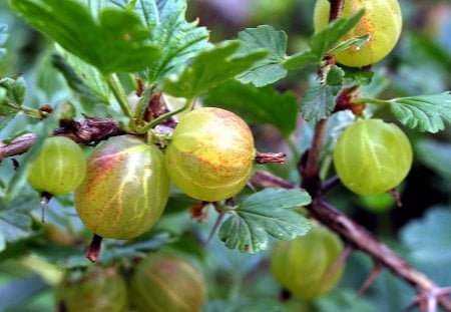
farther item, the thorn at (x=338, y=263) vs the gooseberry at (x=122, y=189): The thorn.
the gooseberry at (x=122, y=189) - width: 0.019 metres.
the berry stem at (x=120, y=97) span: 0.011 metres.
